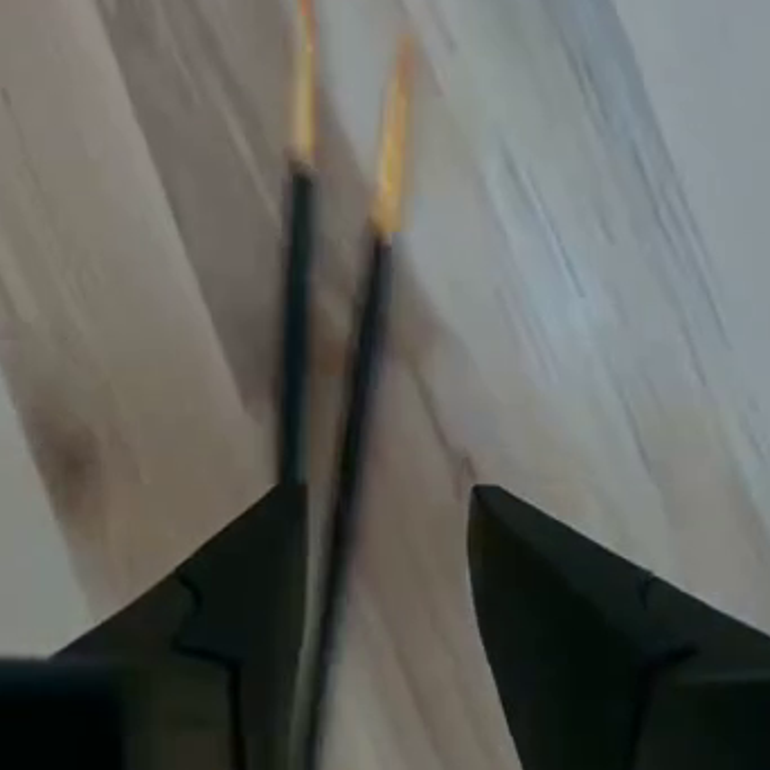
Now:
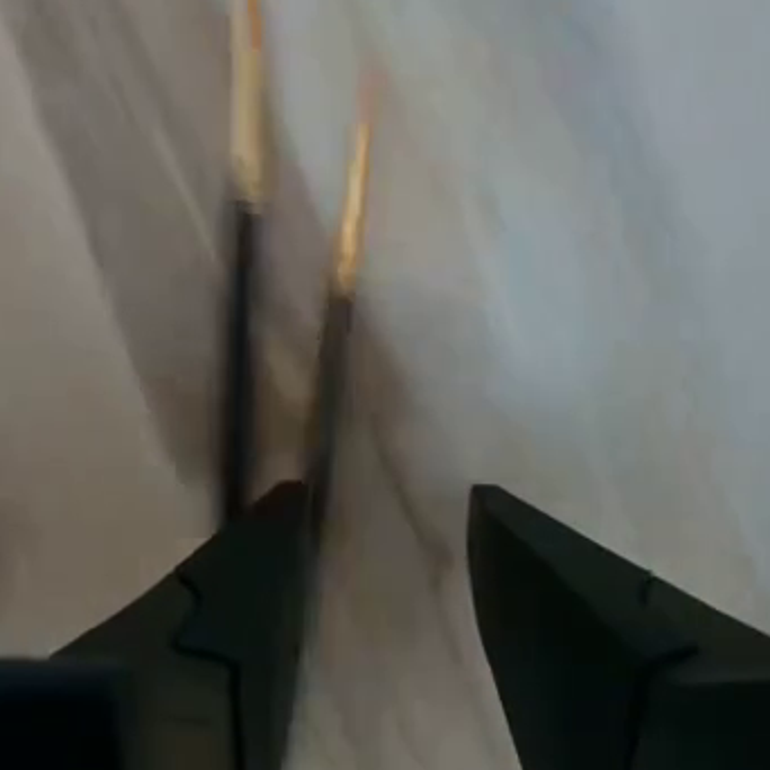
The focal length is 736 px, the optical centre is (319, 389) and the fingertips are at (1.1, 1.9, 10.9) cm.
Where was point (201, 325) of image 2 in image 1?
[262, 274]
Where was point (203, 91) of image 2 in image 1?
[264, 73]
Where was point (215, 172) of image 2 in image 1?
[274, 141]
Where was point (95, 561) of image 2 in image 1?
[179, 491]
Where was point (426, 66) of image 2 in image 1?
[453, 41]
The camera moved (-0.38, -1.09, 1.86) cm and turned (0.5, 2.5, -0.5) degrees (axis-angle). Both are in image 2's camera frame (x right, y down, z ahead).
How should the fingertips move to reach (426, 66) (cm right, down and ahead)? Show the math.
Same point in image 1: (453, 41)
Lens distortion: small
Without the rotation = (453, 41) rotated by (-0.5, -2.5, 0.5) degrees = (423, 52)
Disparity in y = 52 - 66 = -14 px
Pixels from centre = 52 - 389 = -337 px
Depth = (focal length × move down - pixels from centre × move ahead) / disparity = (736 × (-1.09) - (-337) × 1.86) / (-14) = (-802.24 - (-626.82)) / (-14) = -175.42 / (-14) = 12.5 cm
Right of the camera = (x - centre x) × depth / focal length = (426 - 319) × 12.5 / 736 = 1.8 cm
Down from the camera = (y - centre y) × depth / focal length = (66 - 389) × 12.5 / 736 = -5.5 cm
From the fingertips = (right, down, depth) - fingertips = (1.8, -5.5, 12.5) - (1.1, 1.9, 10.9) = (0.7, -7.4, 1.6) cm
Between the fingers? no
